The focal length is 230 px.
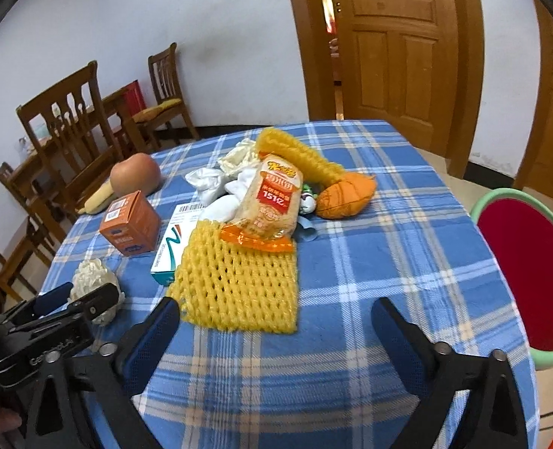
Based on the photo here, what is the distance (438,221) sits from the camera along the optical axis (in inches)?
7.17

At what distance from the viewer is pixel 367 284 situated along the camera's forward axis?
15.5cm

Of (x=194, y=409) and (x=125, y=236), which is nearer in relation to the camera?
(x=194, y=409)

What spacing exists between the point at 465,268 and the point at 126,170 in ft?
1.265

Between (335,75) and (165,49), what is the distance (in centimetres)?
133.5

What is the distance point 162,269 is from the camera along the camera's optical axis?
168 mm

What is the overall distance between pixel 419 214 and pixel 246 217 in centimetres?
16.0

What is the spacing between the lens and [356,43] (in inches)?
43.09

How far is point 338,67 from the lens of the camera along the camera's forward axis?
1.353m

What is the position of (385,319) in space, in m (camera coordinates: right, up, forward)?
(0.050, -0.043, 0.093)

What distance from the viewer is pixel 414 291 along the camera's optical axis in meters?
0.143

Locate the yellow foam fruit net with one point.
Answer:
(238, 286)

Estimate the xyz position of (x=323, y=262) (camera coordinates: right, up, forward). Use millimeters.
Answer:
(36, -29, 176)

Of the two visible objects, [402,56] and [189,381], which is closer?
[189,381]

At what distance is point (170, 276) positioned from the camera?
170mm

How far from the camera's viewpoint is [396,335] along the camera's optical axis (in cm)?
7.9

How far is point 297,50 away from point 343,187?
1.263 metres

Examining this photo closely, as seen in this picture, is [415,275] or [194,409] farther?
[415,275]
